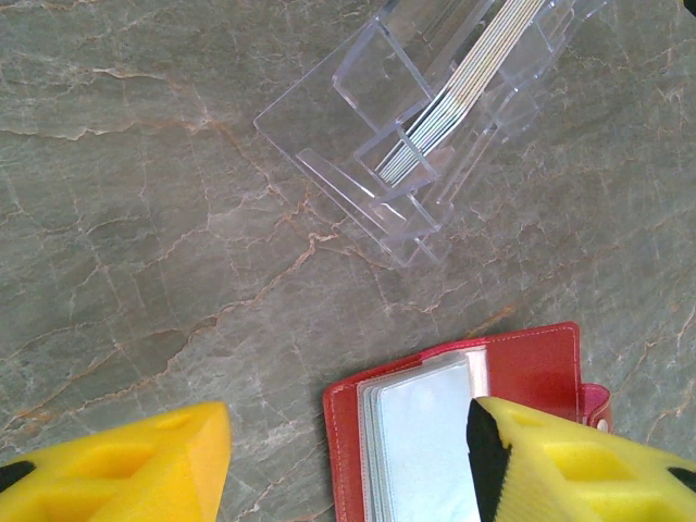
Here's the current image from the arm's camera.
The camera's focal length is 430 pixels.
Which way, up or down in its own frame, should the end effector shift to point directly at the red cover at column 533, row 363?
In the gripper's own frame, pointing straight at the red cover at column 533, row 363 requires the gripper to move down.
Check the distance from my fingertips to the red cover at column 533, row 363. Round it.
The gap from the gripper tips to the red cover at column 533, row 363 is around 19cm.
